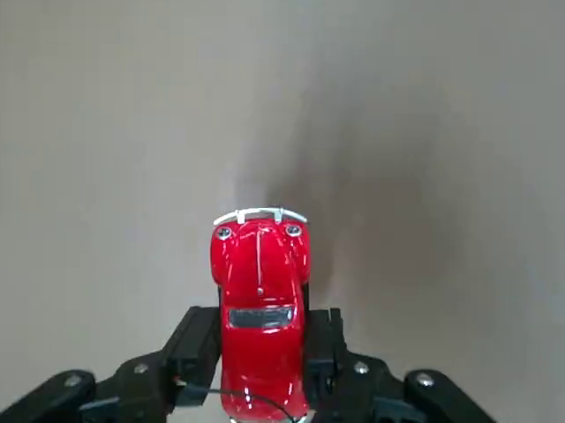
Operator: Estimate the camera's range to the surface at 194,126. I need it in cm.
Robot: about 26.1 centimetres
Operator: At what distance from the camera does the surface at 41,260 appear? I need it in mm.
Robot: about 272 millimetres
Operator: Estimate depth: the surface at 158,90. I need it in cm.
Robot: about 26.0 centimetres
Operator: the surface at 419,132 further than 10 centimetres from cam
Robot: yes
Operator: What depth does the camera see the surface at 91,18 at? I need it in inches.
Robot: about 10.1 inches
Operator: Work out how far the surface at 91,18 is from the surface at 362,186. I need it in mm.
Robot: about 243 millimetres
